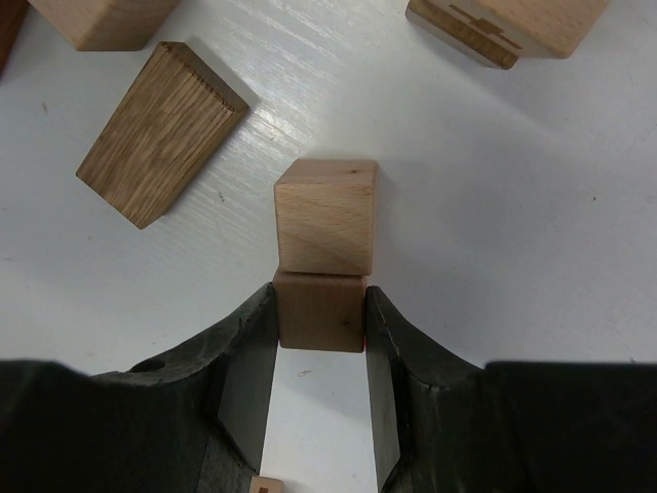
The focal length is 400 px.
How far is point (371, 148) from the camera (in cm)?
13.8
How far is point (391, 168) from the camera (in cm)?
14.1
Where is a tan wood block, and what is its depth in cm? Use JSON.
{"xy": [319, 313], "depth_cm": 13.1}
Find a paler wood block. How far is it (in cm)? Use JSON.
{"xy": [325, 215], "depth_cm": 11.7}
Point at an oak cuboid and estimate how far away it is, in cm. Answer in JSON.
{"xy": [159, 135], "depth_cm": 13.1}
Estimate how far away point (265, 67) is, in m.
0.131
